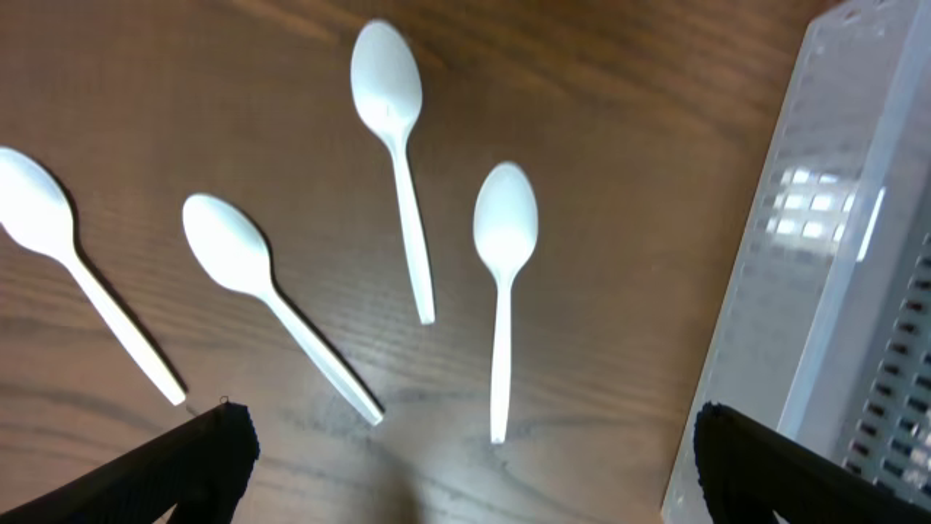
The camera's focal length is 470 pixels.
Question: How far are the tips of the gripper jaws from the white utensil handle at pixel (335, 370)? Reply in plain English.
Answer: The white utensil handle at pixel (335, 370) sits 206 millimetres from the gripper's fingertips.

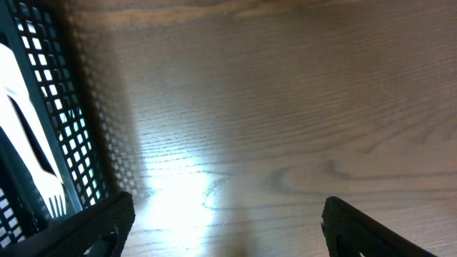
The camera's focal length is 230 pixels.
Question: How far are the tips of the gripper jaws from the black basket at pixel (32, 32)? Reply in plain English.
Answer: The black basket at pixel (32, 32) sits 198 millimetres from the gripper's fingertips.

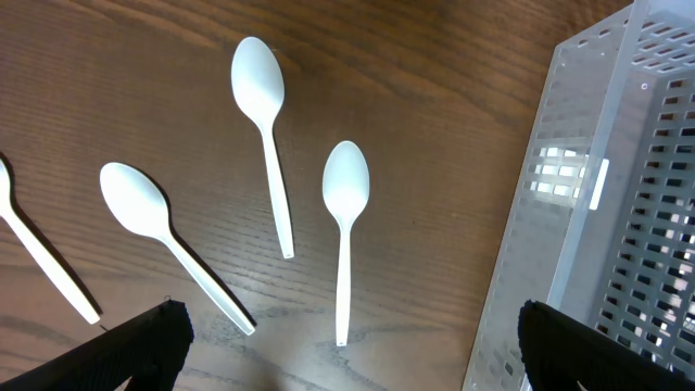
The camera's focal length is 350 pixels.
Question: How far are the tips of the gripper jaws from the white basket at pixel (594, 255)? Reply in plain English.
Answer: The white basket sits 313 millimetres from the gripper's fingertips.

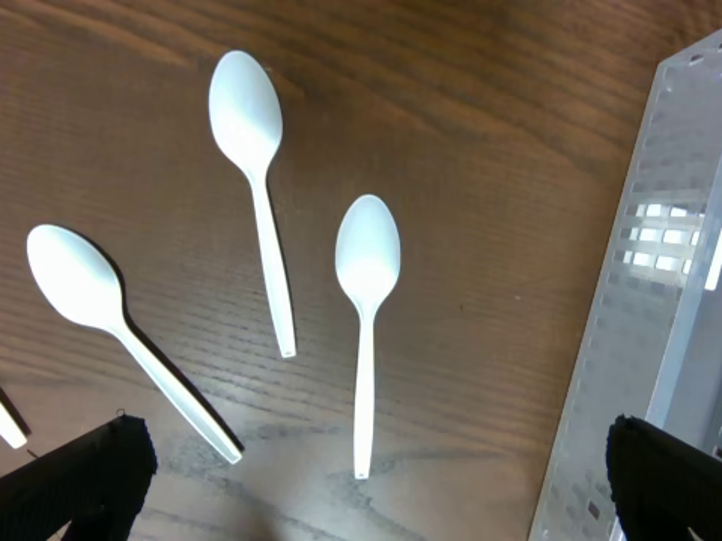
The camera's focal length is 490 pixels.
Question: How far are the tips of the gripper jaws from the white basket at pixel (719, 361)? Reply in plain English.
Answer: The white basket sits 318 millimetres from the gripper's fingertips.

